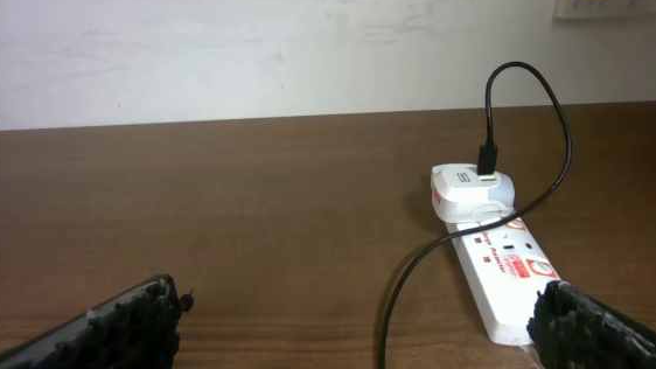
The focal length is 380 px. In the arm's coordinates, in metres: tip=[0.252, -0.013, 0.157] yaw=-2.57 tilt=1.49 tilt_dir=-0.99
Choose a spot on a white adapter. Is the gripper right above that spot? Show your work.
White adapter: pixel (509, 271)
Going straight down, the gripper lands: below the image
Gap right in the image ≈ 0.105 m
Gap up in the image ≈ 0.145 m
Image right, in the arm's axes = (cos(yaw), sin(yaw)) = (cos(-2.57), sin(-2.57)) = (-0.841, -0.541)
Image up, in the arm's axes = (-sin(yaw), cos(yaw)) = (0.541, -0.841)
Move = gap right · image right + gap up · image up = 0.105 · (-0.841, -0.541) + 0.145 · (0.541, -0.841) = (-0.010, -0.179) m
Target = tip + move = (0.252, -0.013) + (-0.010, -0.179) = (0.242, -0.192) m
Distance to move = √((-0.010)² + (-0.179)²) = 0.179 m
Lined up (within 0.02 m)? 0.179 ≥ 0.02, so no
